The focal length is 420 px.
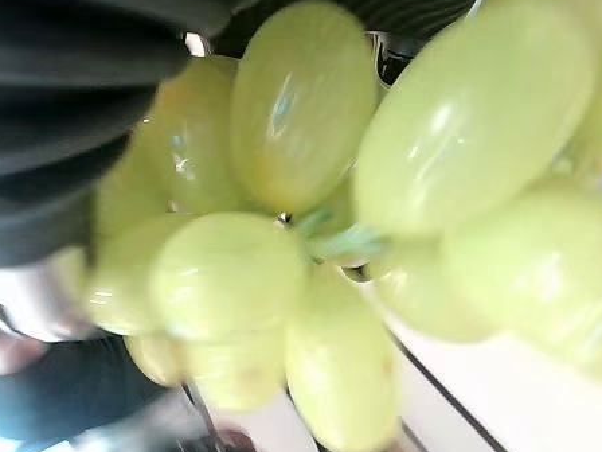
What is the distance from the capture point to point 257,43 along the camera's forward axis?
82 mm

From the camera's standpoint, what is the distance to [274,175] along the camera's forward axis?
84mm

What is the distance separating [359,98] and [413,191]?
21 mm

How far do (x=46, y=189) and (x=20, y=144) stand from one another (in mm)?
12

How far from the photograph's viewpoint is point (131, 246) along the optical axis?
0.299 ft

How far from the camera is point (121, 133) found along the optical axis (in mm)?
73

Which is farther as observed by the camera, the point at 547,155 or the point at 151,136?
the point at 151,136

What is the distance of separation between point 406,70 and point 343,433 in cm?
6.9

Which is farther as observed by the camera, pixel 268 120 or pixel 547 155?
pixel 268 120

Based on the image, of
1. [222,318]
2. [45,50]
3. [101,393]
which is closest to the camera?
[45,50]

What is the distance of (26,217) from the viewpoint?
0.232 ft

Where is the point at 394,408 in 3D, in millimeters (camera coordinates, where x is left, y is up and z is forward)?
(-20, -39, 90)

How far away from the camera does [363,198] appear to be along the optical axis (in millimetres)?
79

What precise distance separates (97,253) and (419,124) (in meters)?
0.071

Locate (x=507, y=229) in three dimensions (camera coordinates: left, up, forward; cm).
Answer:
(-3.1, -0.1, 6.7)

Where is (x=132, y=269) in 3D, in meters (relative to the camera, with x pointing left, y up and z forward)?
(0.035, -0.009, 0.088)

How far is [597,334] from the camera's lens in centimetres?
5.9

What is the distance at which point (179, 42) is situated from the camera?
0.224ft

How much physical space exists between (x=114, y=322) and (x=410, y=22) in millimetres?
85

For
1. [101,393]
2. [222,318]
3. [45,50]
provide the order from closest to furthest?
[45,50], [222,318], [101,393]

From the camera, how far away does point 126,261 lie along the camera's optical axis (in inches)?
3.51

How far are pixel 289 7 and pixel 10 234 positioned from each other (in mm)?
66

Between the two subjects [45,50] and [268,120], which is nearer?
[45,50]
